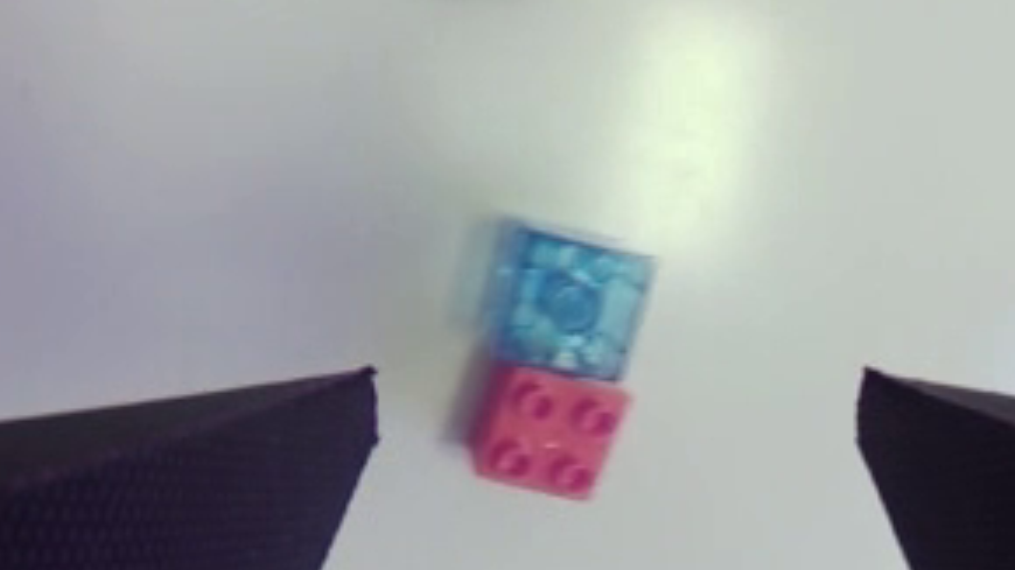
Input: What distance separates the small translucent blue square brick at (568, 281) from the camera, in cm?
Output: 18
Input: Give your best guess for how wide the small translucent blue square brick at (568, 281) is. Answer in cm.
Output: 3
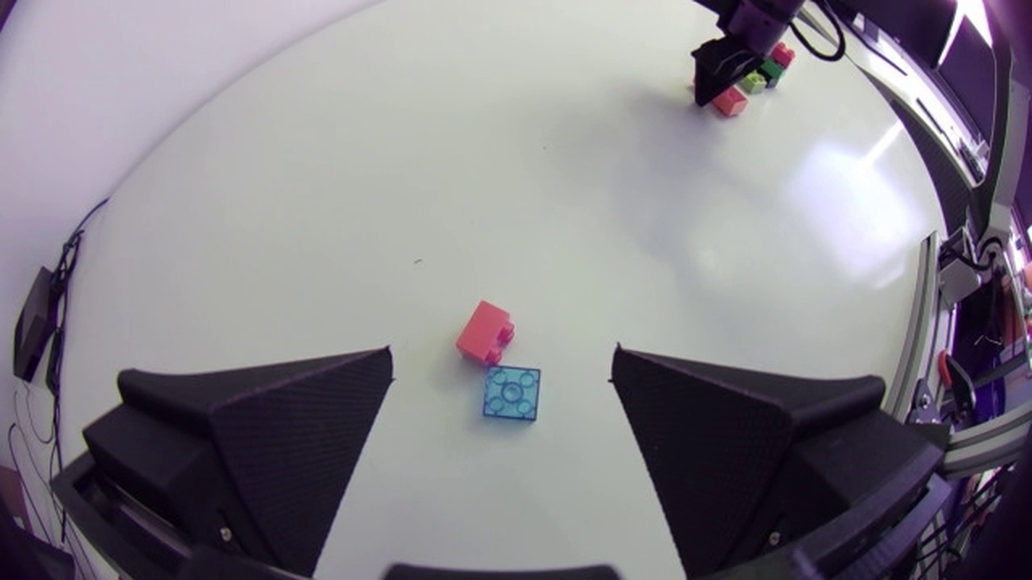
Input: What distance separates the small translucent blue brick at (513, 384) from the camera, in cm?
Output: 20
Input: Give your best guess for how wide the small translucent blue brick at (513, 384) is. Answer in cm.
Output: 3
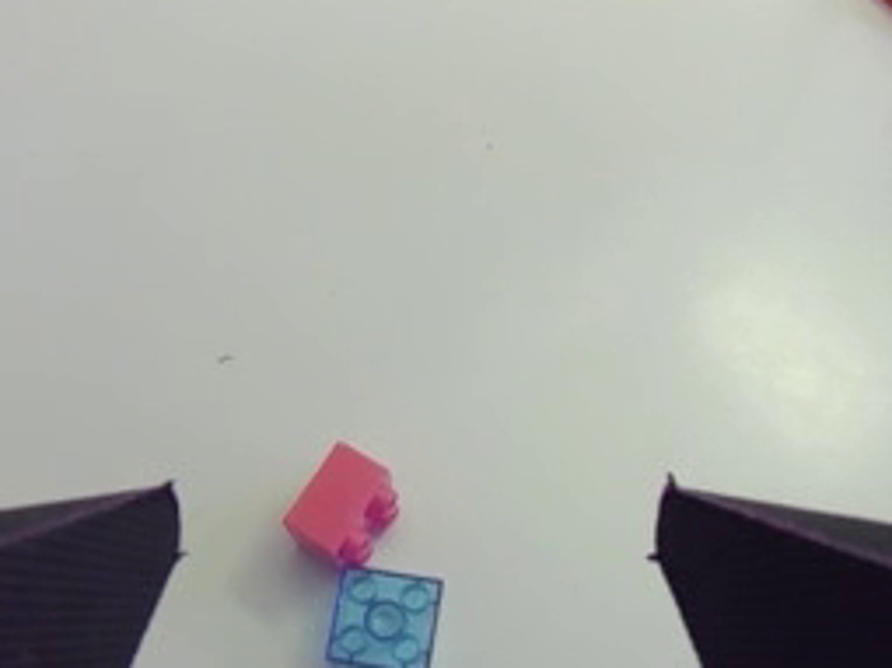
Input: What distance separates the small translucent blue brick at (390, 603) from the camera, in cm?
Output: 23
